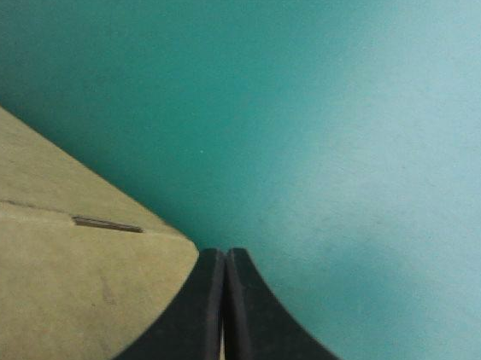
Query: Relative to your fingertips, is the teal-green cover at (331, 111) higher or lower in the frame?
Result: higher
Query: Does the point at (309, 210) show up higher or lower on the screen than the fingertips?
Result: higher
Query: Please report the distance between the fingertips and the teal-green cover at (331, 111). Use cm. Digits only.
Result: 20.4
